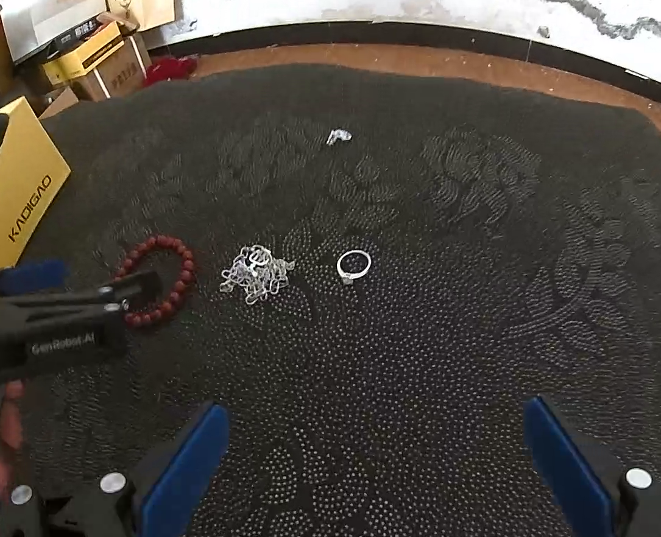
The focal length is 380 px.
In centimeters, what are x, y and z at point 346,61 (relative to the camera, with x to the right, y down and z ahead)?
(3.9, -77.4, 124.1)

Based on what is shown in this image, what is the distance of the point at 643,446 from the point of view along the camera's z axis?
0.419 ft

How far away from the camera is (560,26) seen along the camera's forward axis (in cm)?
100.2

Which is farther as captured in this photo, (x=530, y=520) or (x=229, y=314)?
(x=229, y=314)

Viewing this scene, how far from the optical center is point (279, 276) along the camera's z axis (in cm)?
21.0

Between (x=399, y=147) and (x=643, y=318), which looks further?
(x=399, y=147)

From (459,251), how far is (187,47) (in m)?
1.78

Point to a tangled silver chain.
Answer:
(258,276)

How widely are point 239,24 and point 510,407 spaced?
5.583 feet

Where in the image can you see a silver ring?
(353, 265)

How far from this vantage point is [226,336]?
0.643ft

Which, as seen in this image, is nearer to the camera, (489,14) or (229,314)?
(229,314)

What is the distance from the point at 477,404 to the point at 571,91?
1.42m

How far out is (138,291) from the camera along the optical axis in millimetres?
214

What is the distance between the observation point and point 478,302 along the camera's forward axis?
0.19 metres

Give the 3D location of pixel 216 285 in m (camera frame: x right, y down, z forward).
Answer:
(-0.068, 0.009, 0.215)

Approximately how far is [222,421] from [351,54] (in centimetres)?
145.9

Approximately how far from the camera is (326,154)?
10.50 inches

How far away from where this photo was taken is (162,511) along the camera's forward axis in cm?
6.7
